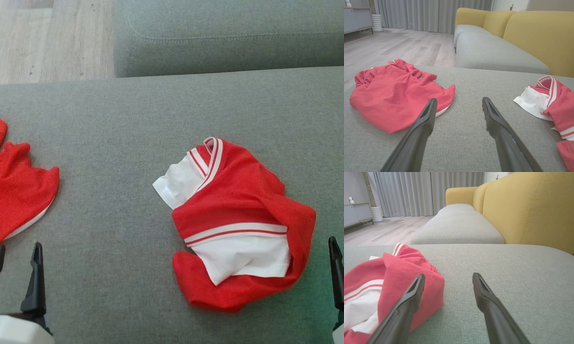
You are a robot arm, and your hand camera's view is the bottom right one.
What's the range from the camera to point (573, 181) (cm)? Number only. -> 49.1
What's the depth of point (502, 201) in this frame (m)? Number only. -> 0.854
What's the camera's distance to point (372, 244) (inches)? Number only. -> 61.5
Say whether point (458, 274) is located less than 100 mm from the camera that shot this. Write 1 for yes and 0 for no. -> 0
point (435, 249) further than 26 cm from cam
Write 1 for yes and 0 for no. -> 1
